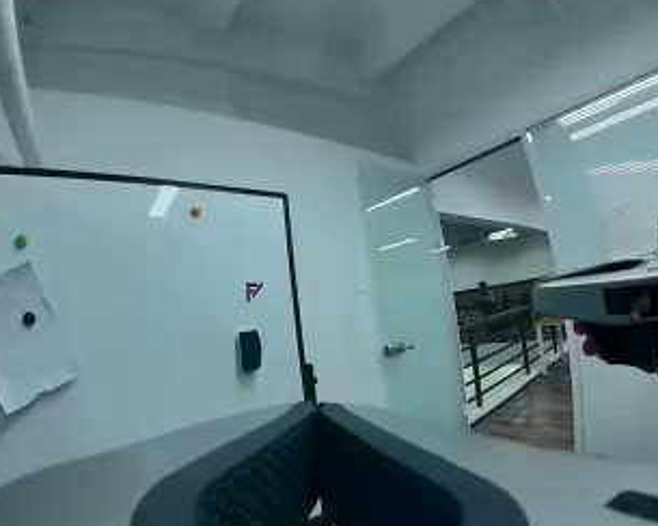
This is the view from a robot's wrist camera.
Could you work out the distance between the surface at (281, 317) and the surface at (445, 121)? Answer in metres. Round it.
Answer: approx 2.50 metres
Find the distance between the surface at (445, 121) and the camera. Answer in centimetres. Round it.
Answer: Somewhere near 268 centimetres.
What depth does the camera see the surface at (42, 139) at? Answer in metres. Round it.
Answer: 1.21 metres or so.
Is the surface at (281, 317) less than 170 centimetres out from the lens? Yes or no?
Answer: yes
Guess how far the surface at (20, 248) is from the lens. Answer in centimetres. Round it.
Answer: The camera is 60 centimetres from the surface at (20, 248).
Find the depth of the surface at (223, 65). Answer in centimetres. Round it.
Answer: Approximately 204 centimetres.
